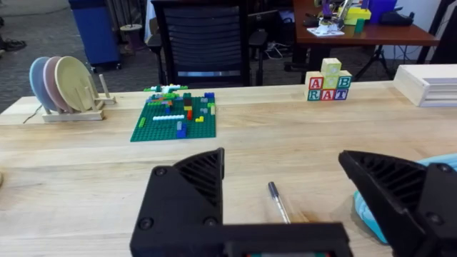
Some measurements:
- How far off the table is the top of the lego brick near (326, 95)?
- Around 20 millimetres.
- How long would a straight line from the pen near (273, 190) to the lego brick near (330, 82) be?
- Around 320 millimetres.
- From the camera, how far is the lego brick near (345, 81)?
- Around 569 millimetres.
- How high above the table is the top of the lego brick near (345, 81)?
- Around 59 millimetres.
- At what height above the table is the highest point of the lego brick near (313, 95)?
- Around 21 millimetres.
